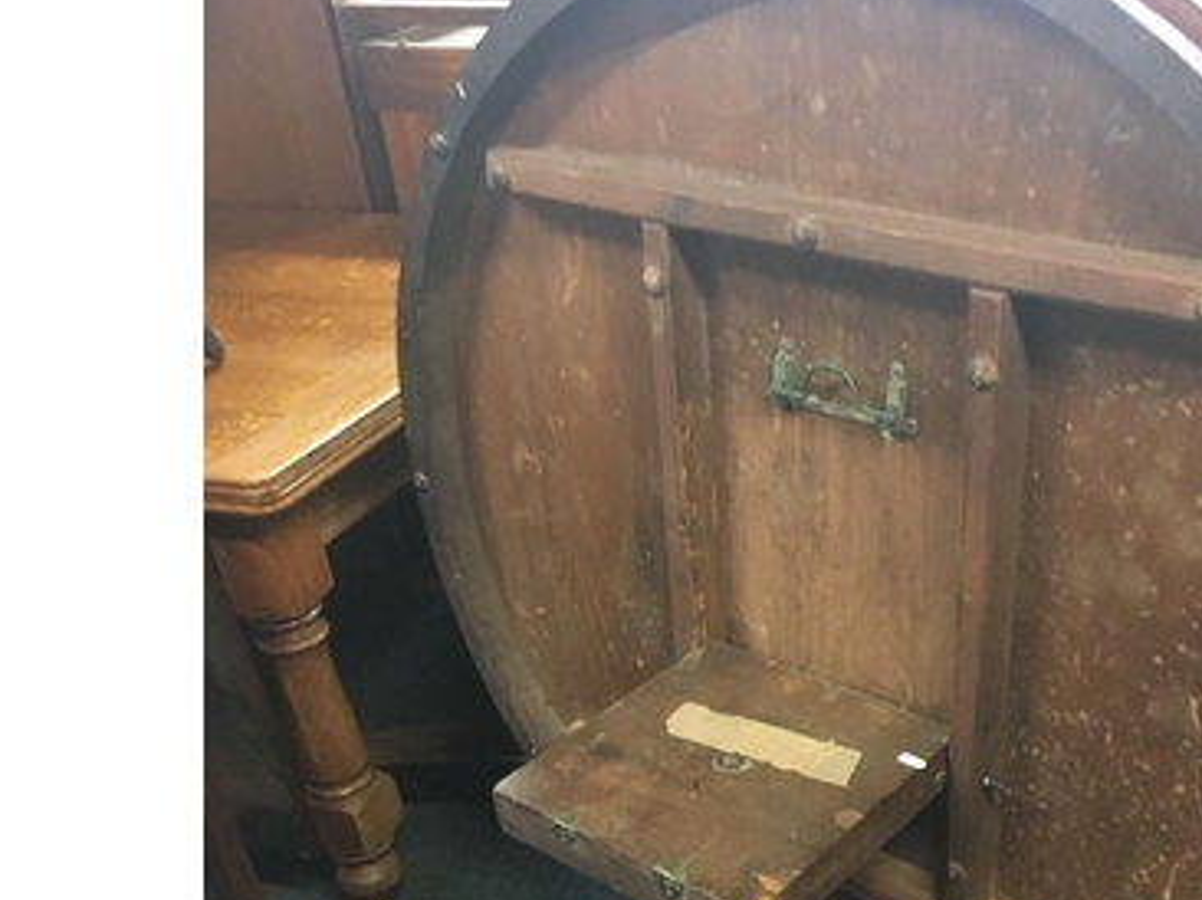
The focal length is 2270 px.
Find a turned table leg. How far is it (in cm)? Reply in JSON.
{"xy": [313, 694], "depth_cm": 297.6}
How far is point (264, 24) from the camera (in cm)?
322.4
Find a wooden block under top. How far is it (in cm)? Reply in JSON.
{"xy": [727, 793], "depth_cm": 214.7}
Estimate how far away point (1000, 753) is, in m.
2.195
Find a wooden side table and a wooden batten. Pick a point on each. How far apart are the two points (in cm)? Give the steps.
Wooden side table: at (303, 481), depth ≈ 272.4 cm
Wooden batten: at (904, 241), depth ≈ 191.8 cm
Gap across the image ≈ 69.9 cm
Depth gap = 272.4 − 191.8 = 80.6 cm
Distance = √(gap across the image² + depth gap²) = √(69.9² + 80.6²) = 106.7 cm
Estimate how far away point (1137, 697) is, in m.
2.083
